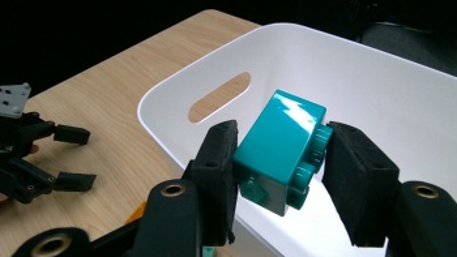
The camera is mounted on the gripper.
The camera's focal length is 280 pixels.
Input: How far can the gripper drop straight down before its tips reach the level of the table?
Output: about 194 millimetres
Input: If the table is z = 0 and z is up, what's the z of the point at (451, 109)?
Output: about 121 millimetres
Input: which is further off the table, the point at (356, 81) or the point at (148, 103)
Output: the point at (148, 103)
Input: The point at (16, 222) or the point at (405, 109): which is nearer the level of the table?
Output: the point at (16, 222)
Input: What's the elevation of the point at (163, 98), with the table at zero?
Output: about 135 millimetres
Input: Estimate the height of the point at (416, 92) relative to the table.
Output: about 124 millimetres
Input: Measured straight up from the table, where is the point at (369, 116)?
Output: about 80 millimetres
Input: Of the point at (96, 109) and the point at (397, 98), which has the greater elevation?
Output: the point at (397, 98)
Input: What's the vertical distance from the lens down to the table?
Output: about 281 millimetres
